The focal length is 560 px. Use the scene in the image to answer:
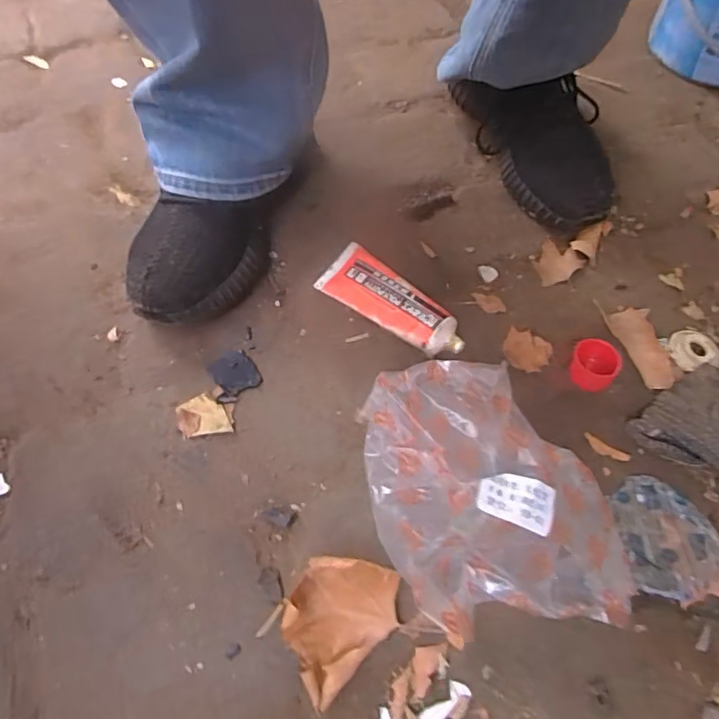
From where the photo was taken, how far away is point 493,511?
330 mm

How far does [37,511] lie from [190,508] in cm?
10.5

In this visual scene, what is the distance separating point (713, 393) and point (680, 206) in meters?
0.224

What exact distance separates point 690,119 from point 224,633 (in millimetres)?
684

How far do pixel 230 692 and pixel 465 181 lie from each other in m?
0.469

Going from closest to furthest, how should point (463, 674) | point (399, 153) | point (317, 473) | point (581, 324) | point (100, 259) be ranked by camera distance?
point (463, 674)
point (317, 473)
point (581, 324)
point (100, 259)
point (399, 153)

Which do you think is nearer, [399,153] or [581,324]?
[581,324]

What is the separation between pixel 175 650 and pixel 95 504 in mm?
116

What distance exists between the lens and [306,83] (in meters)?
0.449

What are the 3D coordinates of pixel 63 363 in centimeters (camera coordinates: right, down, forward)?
(-23.7, 0.2, 47.1)

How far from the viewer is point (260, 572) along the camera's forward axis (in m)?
0.384

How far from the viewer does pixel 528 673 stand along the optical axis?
1.147 feet

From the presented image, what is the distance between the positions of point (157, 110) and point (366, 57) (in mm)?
327

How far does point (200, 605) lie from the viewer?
1.230 ft

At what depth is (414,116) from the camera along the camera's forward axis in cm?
61.2

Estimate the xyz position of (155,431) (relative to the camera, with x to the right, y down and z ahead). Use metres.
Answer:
(-0.152, 0.054, 0.437)

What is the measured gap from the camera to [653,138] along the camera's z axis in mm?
608

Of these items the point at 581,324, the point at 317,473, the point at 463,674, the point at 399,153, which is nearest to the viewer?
the point at 463,674

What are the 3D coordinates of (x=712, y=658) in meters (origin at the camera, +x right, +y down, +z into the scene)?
(0.225, 0.190, 0.353)

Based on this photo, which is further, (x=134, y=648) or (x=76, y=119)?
(x=76, y=119)

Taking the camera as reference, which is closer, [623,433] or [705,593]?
[705,593]

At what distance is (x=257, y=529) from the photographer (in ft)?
1.311

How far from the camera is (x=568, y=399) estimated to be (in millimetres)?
440
